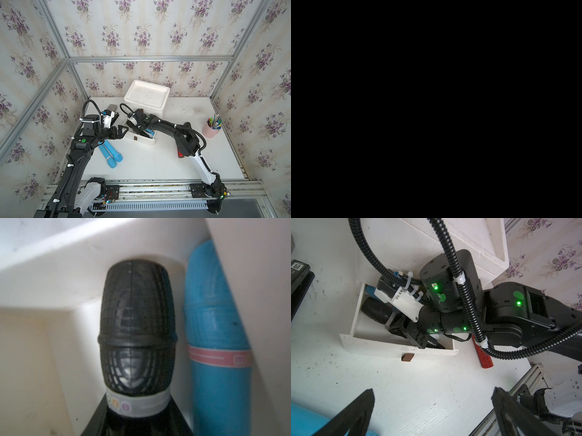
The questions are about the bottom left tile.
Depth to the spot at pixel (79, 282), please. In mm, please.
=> It's about 76 millimetres away.
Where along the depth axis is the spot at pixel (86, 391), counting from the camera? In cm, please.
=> Roughly 11.8 centimetres.
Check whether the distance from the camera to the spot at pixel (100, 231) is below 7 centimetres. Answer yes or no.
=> yes
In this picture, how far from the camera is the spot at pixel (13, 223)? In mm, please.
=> The camera is 122 millimetres from the spot at pixel (13, 223).
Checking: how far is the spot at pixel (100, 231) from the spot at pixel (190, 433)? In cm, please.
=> Best guess: 9.3 centimetres.
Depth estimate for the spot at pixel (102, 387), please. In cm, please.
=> Close to 11.8 centimetres.
